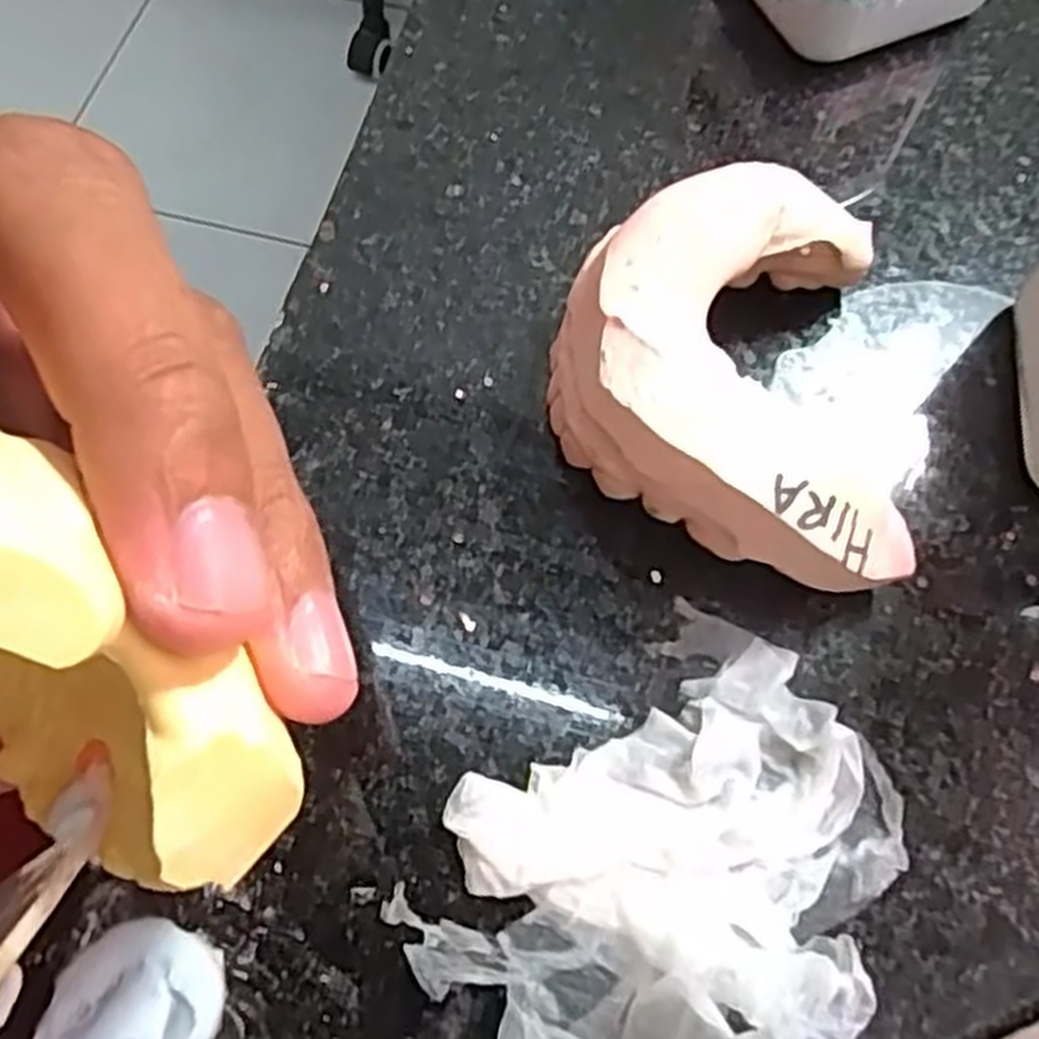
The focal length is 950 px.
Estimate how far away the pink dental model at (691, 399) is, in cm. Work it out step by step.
Endpoints: (735, 163), (735, 563)
Actual size ~ 5.7 cm
Size in the image = 563 - 163 = 400 px
Depth = focal length * actual size / size in the image = 950 * 5.7 / 400 = 13.5 cm
